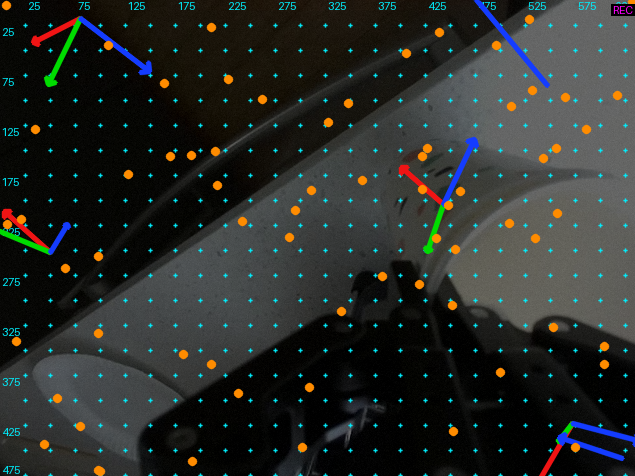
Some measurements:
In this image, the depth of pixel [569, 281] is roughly 20.0 centimetres.
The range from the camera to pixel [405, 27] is 109.5 centimetres.
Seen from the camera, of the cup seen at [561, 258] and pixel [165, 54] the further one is pixel [165, 54].
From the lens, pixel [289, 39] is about 119.6 centimetres away.
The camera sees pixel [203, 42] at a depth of 127.1 centimetres.
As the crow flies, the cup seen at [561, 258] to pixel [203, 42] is 125.2 centimetres.
